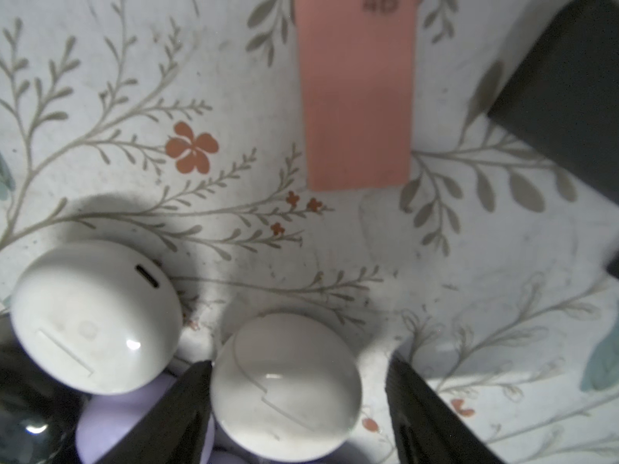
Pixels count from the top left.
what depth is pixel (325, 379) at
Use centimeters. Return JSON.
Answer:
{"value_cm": 7.5}
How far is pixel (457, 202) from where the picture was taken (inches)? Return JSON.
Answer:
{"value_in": 2.9}
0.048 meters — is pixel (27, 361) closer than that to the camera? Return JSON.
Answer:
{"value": false}
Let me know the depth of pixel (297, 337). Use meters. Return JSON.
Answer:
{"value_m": 0.078}
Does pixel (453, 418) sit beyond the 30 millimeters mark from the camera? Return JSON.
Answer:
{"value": true}
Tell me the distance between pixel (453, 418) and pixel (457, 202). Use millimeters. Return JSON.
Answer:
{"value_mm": 53}
